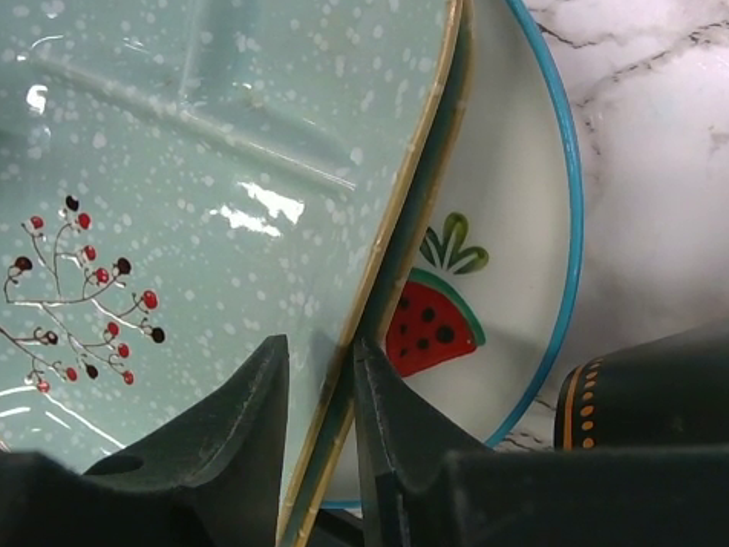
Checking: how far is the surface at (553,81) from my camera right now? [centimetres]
Approx. 13.4 cm
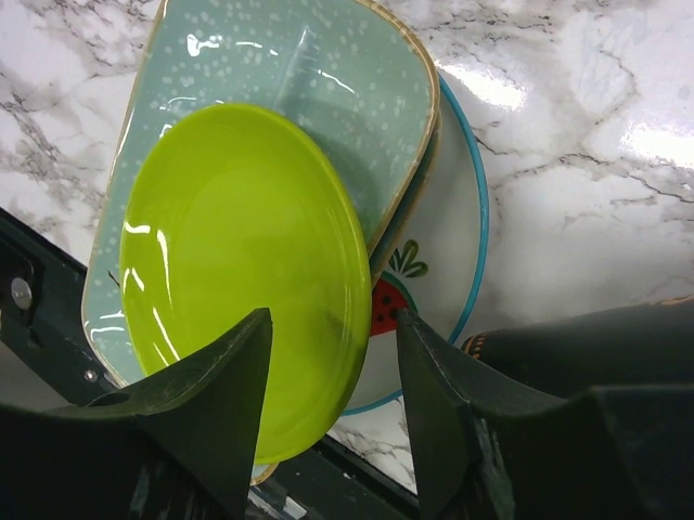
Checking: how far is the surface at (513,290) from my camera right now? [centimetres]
Approx. 19.9 cm
